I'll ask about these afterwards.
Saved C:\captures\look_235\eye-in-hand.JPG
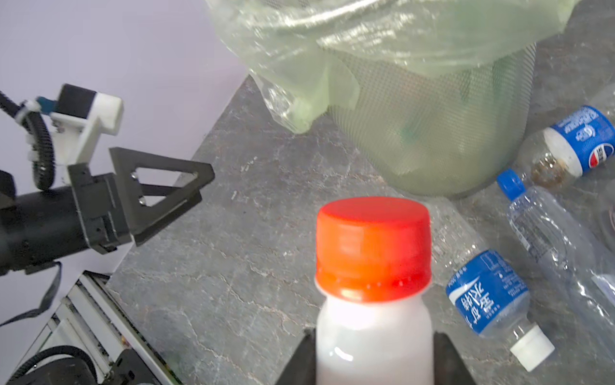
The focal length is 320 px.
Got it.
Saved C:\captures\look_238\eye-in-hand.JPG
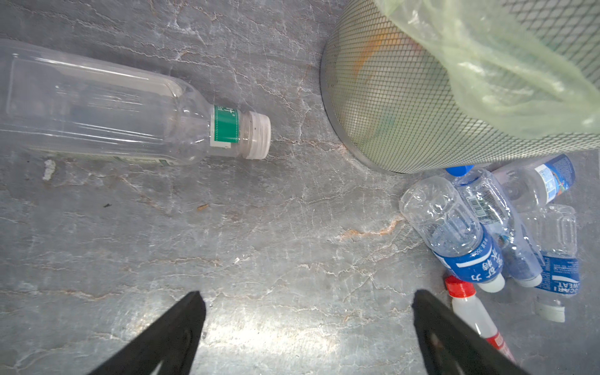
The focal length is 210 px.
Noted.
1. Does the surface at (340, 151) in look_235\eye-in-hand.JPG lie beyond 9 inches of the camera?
yes
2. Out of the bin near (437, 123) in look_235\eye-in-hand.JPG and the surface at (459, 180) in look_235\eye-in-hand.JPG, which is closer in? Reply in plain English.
The bin near (437, 123) in look_235\eye-in-hand.JPG is closer to the camera.
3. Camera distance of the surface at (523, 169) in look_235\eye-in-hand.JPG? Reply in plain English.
12 inches or so.
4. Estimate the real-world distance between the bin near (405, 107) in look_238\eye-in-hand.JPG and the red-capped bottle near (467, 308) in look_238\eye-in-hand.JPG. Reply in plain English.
Approximately 10 inches.
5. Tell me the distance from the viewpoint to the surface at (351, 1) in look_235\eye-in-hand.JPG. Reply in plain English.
It's roughly 6 inches from the lens.
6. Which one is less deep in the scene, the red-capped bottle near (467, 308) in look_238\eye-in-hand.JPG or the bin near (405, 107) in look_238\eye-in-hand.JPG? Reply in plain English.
The bin is in front.
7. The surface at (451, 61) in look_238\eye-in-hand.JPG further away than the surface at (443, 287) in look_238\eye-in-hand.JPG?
no
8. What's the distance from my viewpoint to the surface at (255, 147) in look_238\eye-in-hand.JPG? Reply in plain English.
The depth is 7 inches.
